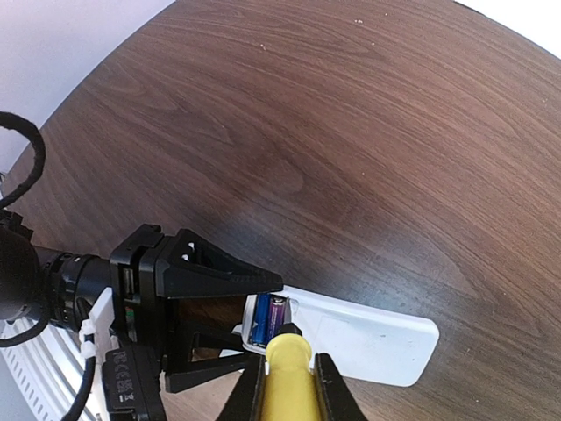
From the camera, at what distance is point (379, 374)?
176 mm

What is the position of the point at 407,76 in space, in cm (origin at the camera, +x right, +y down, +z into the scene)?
(14.2, -15.3, 30.2)

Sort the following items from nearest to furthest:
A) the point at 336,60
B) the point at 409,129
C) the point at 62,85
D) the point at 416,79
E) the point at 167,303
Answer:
the point at 167,303 → the point at 409,129 → the point at 416,79 → the point at 336,60 → the point at 62,85

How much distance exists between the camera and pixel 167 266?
0.146 metres

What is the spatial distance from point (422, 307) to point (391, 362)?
59mm

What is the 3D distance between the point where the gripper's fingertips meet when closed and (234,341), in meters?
0.125

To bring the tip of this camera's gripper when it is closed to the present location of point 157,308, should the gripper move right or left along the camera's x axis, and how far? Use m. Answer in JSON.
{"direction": "left", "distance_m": 0.073}

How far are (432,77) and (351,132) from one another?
136mm

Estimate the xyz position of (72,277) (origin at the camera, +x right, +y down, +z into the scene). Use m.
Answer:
(-0.136, 0.044, 0.153)

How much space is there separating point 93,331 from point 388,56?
387mm

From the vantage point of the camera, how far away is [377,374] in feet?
0.577

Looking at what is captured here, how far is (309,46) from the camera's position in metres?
0.340

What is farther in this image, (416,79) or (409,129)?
(416,79)

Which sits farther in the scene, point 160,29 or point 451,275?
point 160,29

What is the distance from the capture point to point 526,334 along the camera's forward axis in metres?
0.185

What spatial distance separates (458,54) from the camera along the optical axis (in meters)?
0.311

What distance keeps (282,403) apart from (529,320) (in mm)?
256

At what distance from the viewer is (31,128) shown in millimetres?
96

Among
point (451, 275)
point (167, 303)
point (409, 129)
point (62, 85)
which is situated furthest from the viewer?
point (62, 85)

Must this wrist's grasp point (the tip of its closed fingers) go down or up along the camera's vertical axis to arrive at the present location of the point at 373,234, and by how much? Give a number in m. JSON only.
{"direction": "up", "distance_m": 0.033}

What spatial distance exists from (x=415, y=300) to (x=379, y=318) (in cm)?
6.0

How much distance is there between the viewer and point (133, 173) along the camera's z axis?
30.0cm

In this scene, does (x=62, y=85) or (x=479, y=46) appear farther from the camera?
(x=62, y=85)

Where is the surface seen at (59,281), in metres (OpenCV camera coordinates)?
(-0.146, 0.047, 0.150)

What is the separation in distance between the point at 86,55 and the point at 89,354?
0.517 metres

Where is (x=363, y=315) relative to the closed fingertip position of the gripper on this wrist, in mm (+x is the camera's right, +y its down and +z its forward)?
(48, 13, 84)

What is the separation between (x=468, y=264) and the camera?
0.218 metres
